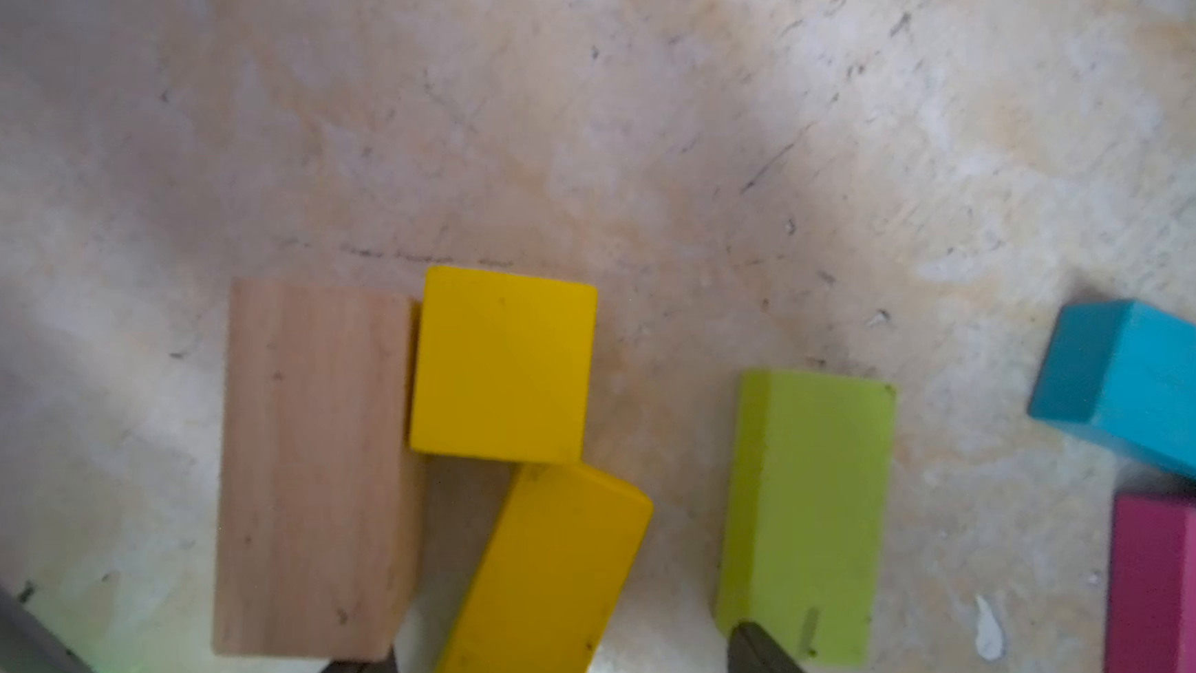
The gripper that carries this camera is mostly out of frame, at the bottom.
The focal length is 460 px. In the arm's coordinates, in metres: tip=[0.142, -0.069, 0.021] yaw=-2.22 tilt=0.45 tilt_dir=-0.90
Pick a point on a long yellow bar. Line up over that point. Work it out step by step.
Long yellow bar: at (554, 551)
Spot straight below the gripper: (557, 644)
Error right in the image ≈ -0.001 m
Error up in the image ≈ 0.018 m
Image right, in the arm's axes = (cos(yaw), sin(yaw)) = (cos(-2.22), sin(-2.22)) = (-0.605, -0.797)
Image up, in the arm's axes = (-sin(yaw), cos(yaw)) = (0.797, -0.605)
Move = error right × image right + error up × image up = -0.001 × (-0.605, -0.797) + 0.018 × (0.797, -0.605) = (0.015, -0.010) m
Goal = tip + move = (0.142, -0.069) + (0.015, -0.010) = (0.157, -0.079) m
Length of the move = √(0.015² + (-0.010)²) = 0.018 m
Lined up before the move (within 0.02 m)? 0.018 < 0.02, so yes
